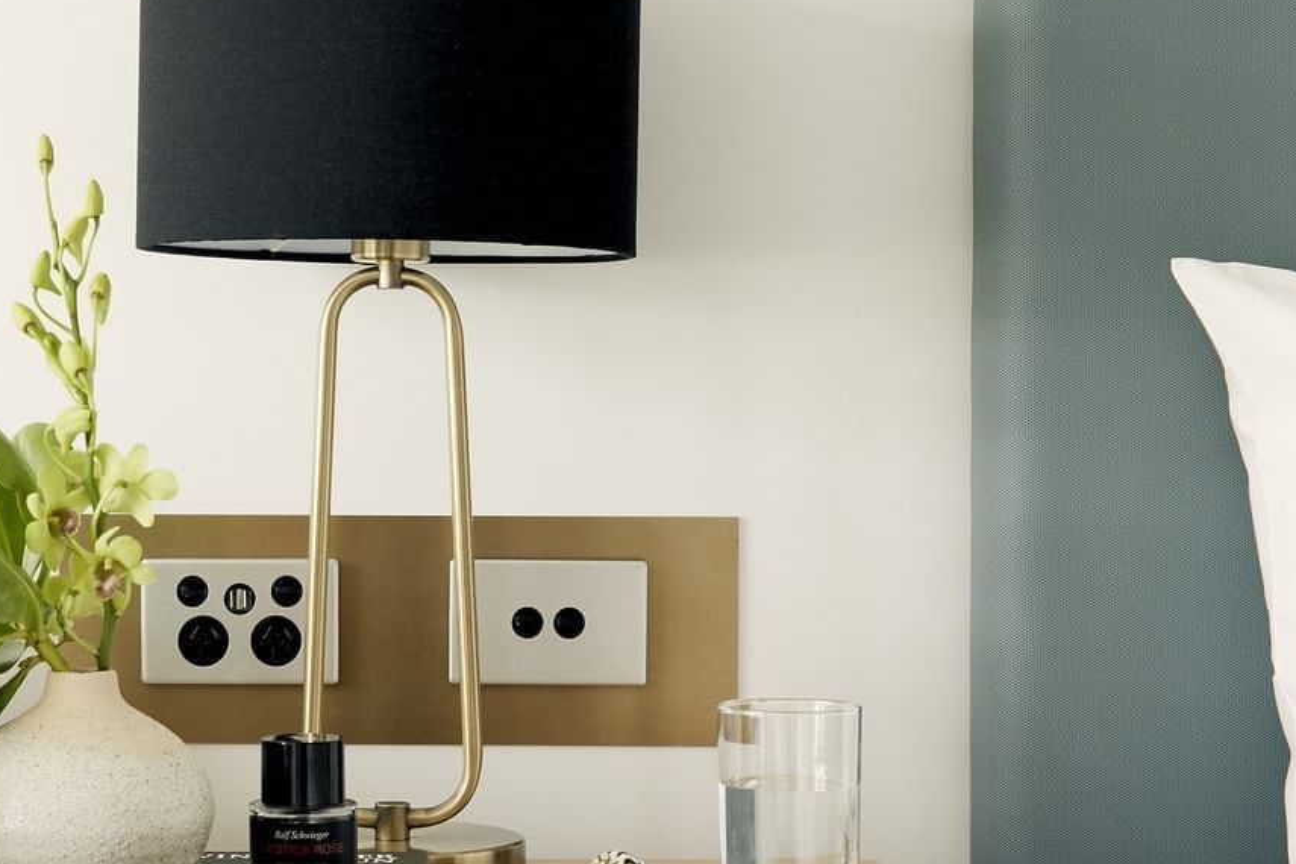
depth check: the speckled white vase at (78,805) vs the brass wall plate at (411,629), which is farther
brass wall plate
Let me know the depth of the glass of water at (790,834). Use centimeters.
146.7
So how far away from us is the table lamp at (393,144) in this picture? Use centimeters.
156.4
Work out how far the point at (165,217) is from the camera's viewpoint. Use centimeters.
161.7
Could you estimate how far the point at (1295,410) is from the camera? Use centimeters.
165.1
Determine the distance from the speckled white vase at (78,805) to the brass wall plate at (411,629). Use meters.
0.387
